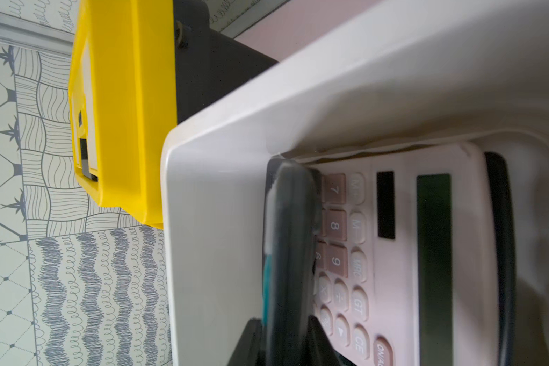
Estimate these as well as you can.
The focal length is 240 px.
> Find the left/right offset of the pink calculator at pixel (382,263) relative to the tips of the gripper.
50mm to the right.
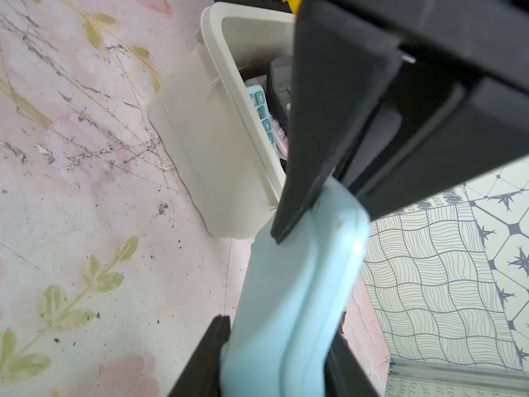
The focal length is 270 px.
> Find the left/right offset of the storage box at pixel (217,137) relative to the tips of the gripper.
49mm to the left.
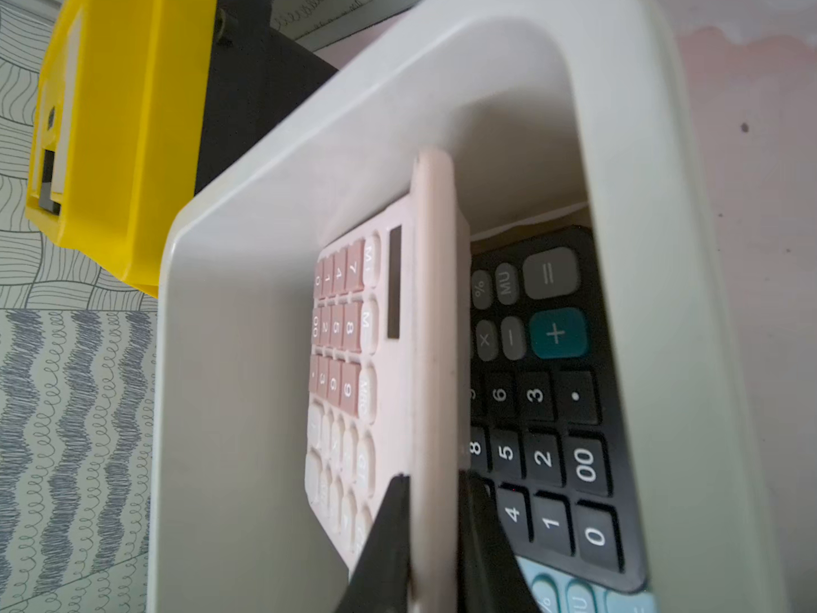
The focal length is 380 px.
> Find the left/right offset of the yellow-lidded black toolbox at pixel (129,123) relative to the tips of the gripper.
153mm to the left.
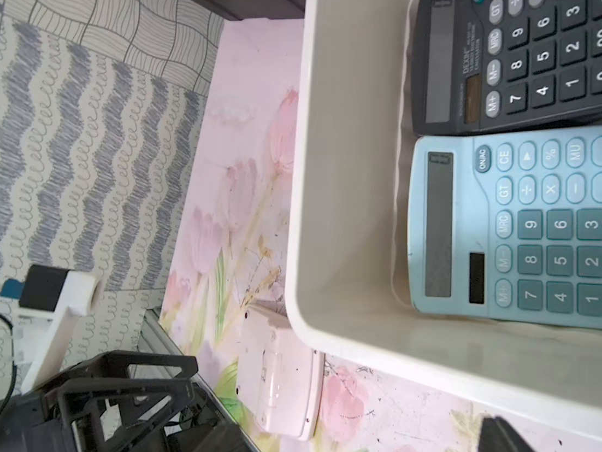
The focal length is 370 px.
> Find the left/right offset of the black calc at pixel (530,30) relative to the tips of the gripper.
115mm to the right.
